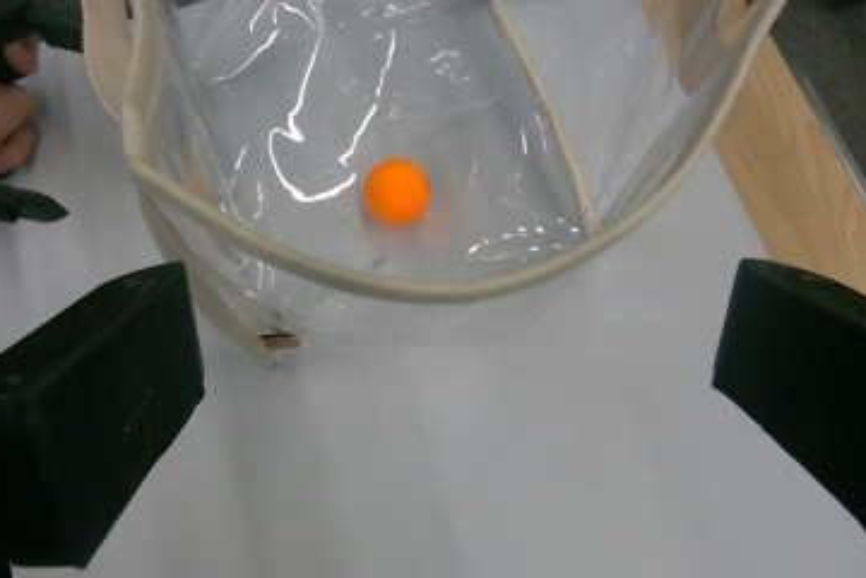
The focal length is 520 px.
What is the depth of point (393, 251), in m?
0.337
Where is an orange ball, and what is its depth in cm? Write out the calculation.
Pixel: (398, 193)
Endpoints: (398, 160), (398, 225)
Size in the image = 225 − 160 = 65 px
Real size ≈ 4.0 cm
Distance from the camera = focal length × real size / size in the image = 520 × 4.0 / 65 = 32.0 cm
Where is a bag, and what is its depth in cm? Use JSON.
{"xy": [540, 107], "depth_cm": 36.1}
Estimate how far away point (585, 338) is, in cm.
32.7
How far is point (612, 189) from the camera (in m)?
0.350
